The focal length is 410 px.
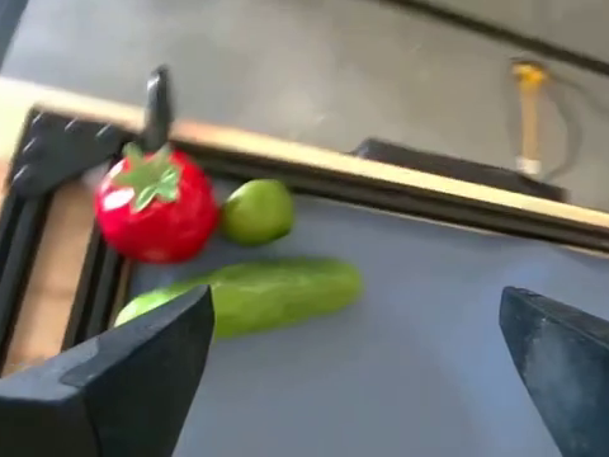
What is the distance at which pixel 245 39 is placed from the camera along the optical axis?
4.382ft

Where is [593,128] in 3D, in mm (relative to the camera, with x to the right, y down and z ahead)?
(1292, -446, 1772)

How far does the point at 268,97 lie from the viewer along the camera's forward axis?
1.311 meters

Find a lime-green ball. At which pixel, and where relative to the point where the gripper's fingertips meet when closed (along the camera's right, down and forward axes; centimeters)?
[256,211], offset (-4.6, -3.2, 16.9)

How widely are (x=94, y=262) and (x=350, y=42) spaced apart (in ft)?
4.887

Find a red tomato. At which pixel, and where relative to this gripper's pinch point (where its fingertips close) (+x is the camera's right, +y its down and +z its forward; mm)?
(156, 210), offset (-97, -30, 123)

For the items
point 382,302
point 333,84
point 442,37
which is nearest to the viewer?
point 382,302

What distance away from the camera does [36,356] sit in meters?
0.269

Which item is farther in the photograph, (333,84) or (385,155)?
(333,84)

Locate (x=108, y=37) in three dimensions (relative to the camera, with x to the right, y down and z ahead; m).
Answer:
(-0.545, -0.532, 1.165)

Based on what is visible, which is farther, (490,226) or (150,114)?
(490,226)

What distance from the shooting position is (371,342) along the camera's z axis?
31.5 cm

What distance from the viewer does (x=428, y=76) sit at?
163.2cm

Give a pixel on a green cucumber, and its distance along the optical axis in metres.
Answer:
(245, 295), 0.259 metres

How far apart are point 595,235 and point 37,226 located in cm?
46.0

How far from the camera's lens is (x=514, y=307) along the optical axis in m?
0.098

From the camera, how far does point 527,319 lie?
0.092m

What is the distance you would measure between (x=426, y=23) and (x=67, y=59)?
1.339 m

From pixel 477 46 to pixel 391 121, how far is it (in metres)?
0.590

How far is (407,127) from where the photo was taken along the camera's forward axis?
1.547 metres
